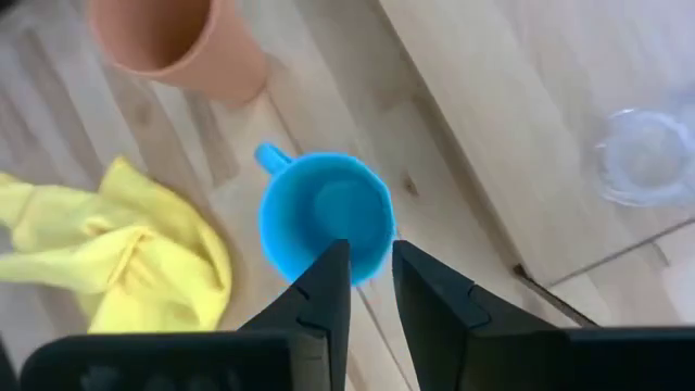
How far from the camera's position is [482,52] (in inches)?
10.07

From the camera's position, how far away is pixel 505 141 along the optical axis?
25.2cm

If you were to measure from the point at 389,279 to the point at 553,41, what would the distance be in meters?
0.221

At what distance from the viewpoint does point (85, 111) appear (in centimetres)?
35.6

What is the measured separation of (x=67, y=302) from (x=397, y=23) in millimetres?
408

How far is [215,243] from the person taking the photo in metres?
0.312

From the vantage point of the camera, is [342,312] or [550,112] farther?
[550,112]

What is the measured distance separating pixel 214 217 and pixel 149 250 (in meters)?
0.061

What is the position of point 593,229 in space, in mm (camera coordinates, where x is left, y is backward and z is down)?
(-172, -245, 24)

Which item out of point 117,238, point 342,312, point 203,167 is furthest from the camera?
point 203,167

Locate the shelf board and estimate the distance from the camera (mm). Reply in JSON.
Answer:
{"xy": [510, 120], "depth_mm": 252}

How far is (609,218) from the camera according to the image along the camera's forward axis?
243 mm

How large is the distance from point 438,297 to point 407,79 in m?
0.267

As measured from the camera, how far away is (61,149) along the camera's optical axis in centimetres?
36.0

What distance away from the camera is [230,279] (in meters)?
0.307

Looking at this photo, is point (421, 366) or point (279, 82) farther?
point (279, 82)

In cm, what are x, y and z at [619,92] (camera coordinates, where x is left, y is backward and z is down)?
(-18.8, -24.1, -7.0)

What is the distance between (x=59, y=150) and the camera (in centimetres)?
36.0

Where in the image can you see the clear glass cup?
(643, 158)
